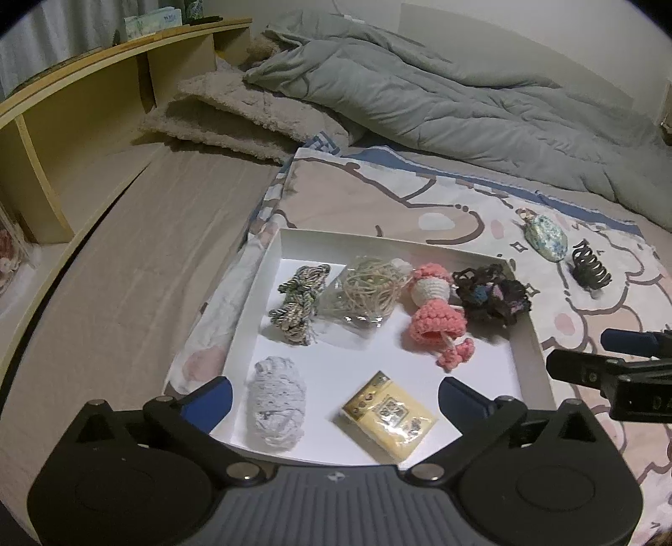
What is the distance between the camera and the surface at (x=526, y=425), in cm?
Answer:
About 7.7 cm
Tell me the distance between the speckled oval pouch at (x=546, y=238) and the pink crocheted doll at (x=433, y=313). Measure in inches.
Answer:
About 12.7 in
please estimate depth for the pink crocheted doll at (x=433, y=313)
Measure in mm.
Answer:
About 311 mm
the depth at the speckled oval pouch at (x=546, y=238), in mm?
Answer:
About 447 mm
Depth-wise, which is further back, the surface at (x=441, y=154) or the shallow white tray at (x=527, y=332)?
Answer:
The surface at (x=441, y=154)
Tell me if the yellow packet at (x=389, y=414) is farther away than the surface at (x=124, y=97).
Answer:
No
